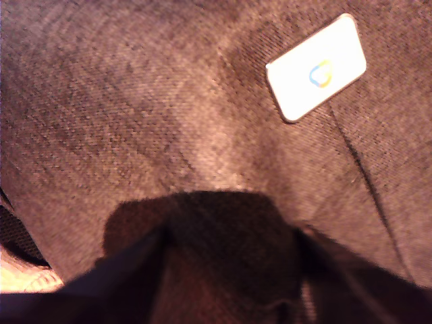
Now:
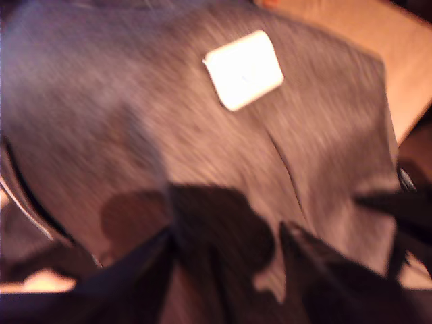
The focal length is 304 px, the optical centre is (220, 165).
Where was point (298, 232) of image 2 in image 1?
on the gripper
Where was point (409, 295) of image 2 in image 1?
on the gripper
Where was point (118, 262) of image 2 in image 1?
on the gripper
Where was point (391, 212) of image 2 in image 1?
out of view
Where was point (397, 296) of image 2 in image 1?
on the gripper
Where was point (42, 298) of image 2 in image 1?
on the gripper
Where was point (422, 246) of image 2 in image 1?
out of view
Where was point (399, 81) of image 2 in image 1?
out of view
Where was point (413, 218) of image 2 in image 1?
out of view
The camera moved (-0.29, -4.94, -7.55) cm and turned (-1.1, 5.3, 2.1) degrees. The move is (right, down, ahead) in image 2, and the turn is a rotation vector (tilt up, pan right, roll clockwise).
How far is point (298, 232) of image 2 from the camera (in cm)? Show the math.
Same point in image 1: it moves with the camera, so can't triangulate
Estimated depth: about 11.8 cm
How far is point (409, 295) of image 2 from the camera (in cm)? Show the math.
Same point in image 1: it moves with the camera, so can't triangulate
Estimated depth: about 5.8 cm
